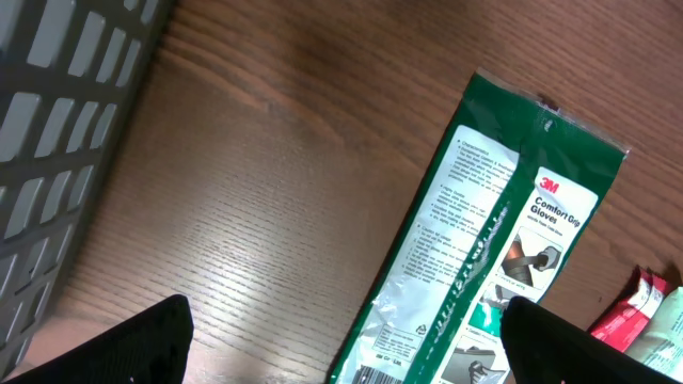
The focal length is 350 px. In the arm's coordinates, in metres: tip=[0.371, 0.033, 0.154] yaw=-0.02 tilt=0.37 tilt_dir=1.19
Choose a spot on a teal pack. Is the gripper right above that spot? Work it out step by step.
Teal pack: at (523, 170)
Going straight down, the gripper lands at: (312, 214)
Error right in the image: about 0.154 m
Error up in the image: about 0.034 m
Image right, in the arm's axes = (cos(yaw), sin(yaw)) = (cos(-0.02), sin(-0.02)) = (1.000, -0.020)
Image up, in the arm's axes = (-sin(yaw), cos(yaw)) = (0.020, 1.000)
Move = error right * image right + error up * image up = 0.154 * (1.000, -0.020) + 0.034 * (0.020, 1.000) = (0.155, 0.031) m
Target = tip + move = (0.371, 0.033) + (0.155, 0.031) = (0.526, 0.064) m
Length of the move = sqrt(0.155^2 + 0.031^2) = 0.158 m
Lined up (within 0.02 m)? 0.158 >= 0.02, so no
